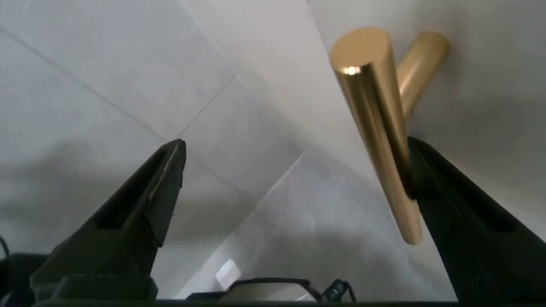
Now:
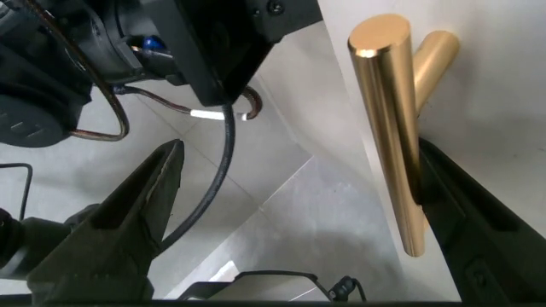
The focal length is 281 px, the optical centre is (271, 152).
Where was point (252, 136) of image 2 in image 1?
[243, 135]
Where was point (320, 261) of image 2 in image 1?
[319, 255]
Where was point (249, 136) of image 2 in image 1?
[240, 135]
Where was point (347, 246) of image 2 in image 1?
[345, 239]
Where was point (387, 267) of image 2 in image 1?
[385, 257]
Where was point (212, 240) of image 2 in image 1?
[212, 242]
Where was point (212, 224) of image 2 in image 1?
[211, 226]
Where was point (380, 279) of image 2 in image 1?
[379, 269]
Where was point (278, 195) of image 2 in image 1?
[275, 192]
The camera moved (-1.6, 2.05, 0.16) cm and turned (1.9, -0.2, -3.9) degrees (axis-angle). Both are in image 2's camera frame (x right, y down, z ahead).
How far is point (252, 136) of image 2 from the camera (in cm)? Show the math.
Match in image 1: (243, 135)
Lens distortion: small
Corrected for the turn = (243, 135) rotated by (-1.9, 0.2, 3.9) degrees = (245, 143)
Parallax in x = 245 - 252 = -7 px, too small to triangulate
Estimated depth ≈ 67.0 cm
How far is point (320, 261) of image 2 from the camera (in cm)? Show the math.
Match in image 1: (319, 255)
Lens distortion: small
Corrected for the turn = (319, 255) rotated by (-1.9, 0.2, 3.9) degrees = (313, 269)
Parallax in y = 269 - 261 = 8 px, too small to triangulate
Estimated depth ≈ 70.8 cm
